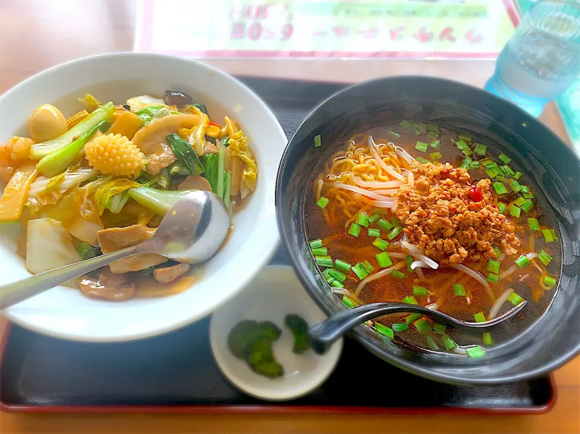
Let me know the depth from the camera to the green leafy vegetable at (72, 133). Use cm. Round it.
39 cm
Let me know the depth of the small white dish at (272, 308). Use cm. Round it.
38 cm
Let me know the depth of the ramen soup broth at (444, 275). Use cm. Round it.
36 cm
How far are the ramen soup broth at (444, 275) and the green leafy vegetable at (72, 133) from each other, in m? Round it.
0.30 m
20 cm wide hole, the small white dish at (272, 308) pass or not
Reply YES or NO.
YES
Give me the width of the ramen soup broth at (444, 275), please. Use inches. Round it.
8 in
